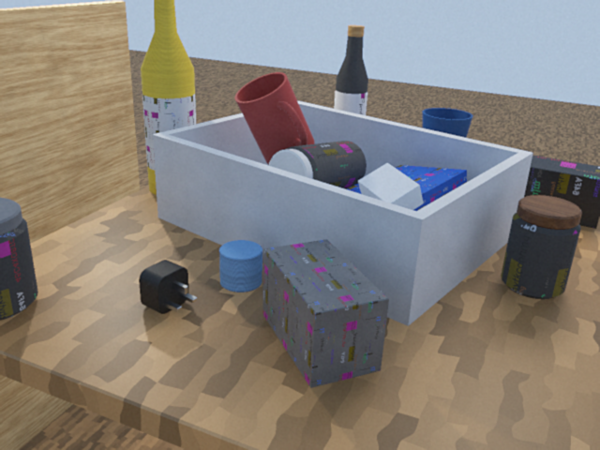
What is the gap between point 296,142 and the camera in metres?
0.807

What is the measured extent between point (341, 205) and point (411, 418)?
0.747ft

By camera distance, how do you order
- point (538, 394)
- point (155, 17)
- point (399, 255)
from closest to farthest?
point (538, 394), point (399, 255), point (155, 17)

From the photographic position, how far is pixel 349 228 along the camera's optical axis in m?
0.628

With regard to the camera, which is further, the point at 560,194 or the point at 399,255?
the point at 560,194

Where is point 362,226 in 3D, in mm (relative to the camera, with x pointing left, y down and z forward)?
(-64, 1, 616)

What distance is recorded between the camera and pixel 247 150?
3.037ft

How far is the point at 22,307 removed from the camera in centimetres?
60.5

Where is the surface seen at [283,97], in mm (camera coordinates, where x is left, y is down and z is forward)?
(21, -166, 782)

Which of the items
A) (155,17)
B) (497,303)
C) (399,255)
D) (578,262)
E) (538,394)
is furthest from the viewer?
(155,17)

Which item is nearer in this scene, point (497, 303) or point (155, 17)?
point (497, 303)

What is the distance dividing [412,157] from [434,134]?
50 mm

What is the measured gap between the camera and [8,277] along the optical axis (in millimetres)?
583

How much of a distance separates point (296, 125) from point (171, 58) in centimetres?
21.8

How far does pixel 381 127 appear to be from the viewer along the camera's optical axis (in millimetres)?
902

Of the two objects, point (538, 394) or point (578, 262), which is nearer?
point (538, 394)

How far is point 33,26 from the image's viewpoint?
43.75 inches

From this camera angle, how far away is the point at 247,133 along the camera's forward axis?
3.001 ft

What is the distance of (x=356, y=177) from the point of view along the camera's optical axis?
81.8 cm

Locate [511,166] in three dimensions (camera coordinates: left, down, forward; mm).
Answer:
(-258, -71, 730)

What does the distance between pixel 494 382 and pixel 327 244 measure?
20.4cm

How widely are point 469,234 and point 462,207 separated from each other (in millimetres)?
54

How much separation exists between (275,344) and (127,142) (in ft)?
3.201
